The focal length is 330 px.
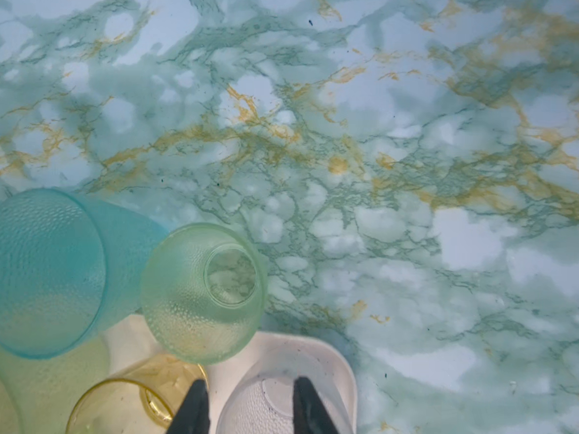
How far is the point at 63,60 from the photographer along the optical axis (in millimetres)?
274

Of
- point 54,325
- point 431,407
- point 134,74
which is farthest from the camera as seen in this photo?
point 134,74

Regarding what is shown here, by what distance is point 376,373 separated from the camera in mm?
252

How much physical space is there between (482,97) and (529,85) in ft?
0.10

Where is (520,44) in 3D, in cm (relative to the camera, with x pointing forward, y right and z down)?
(25.8, 16.3, -11.8)

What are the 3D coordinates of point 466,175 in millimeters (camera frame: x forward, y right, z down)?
(256, 124, -28)

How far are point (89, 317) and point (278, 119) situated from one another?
187 mm

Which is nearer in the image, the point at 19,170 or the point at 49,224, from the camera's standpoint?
the point at 49,224

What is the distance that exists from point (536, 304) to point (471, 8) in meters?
0.20

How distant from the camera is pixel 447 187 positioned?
0.839 ft

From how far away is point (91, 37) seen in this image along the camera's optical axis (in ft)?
0.90

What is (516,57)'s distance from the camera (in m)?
0.26

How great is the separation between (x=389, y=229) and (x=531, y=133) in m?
0.12

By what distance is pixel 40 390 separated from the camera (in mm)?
175

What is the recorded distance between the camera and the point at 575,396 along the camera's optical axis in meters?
0.25

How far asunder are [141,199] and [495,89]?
11.09 inches

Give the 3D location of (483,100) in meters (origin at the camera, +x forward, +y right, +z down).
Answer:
(0.257, 0.137, -0.080)

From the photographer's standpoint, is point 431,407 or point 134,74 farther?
point 134,74

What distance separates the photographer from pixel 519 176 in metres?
0.25

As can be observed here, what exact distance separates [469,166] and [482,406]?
0.16 m

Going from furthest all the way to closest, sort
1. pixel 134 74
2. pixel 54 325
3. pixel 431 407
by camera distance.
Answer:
pixel 134 74
pixel 431 407
pixel 54 325

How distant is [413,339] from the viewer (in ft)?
0.83

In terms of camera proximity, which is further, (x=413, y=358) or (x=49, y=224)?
(x=413, y=358)
